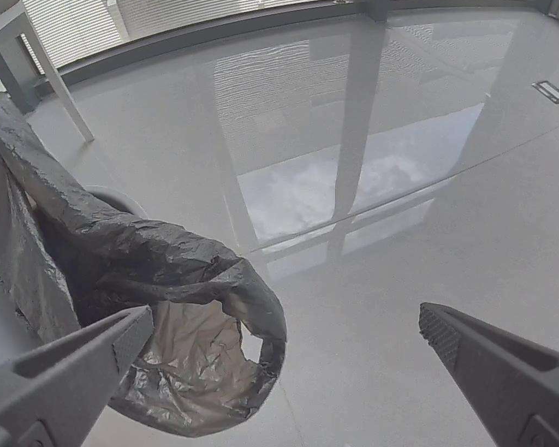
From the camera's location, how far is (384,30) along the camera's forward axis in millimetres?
890

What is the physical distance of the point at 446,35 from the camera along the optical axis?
85.9cm

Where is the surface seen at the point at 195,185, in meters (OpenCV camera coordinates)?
(-0.175, -0.075, 0.568)

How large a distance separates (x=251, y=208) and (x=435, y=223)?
0.340 metres

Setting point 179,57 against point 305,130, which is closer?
point 305,130

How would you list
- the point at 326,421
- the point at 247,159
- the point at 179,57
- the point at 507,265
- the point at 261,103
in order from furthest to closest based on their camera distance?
the point at 179,57 → the point at 261,103 → the point at 247,159 → the point at 507,265 → the point at 326,421

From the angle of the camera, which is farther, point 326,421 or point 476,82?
point 476,82

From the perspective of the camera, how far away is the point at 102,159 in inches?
24.92

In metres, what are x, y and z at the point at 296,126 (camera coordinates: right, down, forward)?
(0.039, -0.228, 0.636)

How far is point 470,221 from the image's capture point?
466 millimetres

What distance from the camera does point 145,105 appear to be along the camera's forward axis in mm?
738

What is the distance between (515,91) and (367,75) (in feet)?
1.633

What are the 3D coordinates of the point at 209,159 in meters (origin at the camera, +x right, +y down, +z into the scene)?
(-0.156, -0.140, 0.604)

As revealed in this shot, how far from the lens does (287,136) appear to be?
619mm

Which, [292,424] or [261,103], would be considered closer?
[292,424]

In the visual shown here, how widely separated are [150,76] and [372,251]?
34.63 inches

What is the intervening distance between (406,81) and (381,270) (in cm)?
58.6

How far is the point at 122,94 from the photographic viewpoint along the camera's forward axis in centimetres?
78.1

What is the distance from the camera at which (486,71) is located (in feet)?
2.351

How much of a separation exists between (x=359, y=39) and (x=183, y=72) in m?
0.644

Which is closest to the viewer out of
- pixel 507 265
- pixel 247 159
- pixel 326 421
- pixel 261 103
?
pixel 326 421

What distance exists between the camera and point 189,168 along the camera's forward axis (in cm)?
59.4

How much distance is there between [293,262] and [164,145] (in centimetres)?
43.0
